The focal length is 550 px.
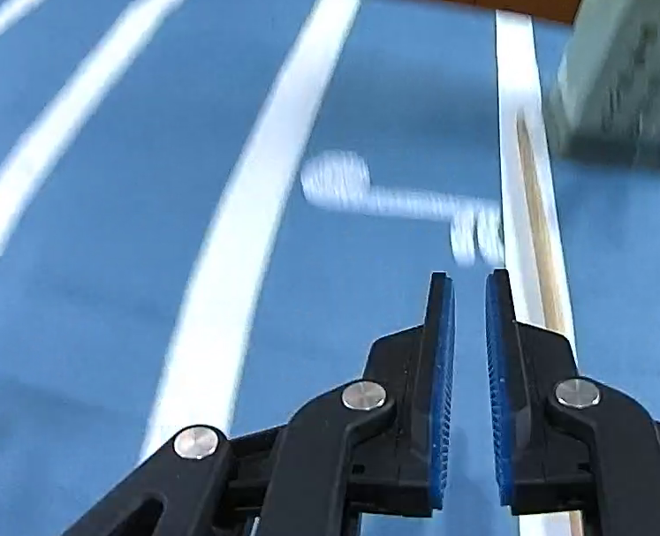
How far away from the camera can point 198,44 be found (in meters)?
0.328

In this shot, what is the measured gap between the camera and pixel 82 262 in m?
0.231

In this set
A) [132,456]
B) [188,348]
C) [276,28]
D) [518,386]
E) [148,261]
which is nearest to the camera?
[518,386]

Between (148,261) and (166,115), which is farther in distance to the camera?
(166,115)

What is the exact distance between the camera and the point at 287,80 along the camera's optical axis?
309 millimetres

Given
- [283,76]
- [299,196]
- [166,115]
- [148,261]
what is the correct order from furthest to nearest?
[283,76], [166,115], [299,196], [148,261]

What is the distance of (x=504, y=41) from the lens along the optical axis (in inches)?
13.57

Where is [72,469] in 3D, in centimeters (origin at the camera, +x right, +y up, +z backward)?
(-10.0, -7.8, -17.9)

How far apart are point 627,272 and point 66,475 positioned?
259 millimetres

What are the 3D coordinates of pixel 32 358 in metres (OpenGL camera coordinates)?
(-0.126, -0.043, -0.203)

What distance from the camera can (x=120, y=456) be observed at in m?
0.184

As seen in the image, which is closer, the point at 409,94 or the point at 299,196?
the point at 299,196

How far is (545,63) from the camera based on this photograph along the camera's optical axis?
13.12 inches

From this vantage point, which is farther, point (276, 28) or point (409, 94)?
point (276, 28)

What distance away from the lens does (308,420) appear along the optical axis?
0.251ft

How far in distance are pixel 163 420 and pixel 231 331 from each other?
0.046 m

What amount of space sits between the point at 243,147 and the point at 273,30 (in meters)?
0.113

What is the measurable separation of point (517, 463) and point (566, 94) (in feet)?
0.836

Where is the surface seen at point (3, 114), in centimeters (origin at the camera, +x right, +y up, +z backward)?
(-20.6, 7.7, -28.3)

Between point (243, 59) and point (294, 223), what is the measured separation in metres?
0.134

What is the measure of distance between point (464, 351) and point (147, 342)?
126mm

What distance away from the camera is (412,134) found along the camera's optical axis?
287 mm

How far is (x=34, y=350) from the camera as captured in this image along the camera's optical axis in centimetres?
20.5
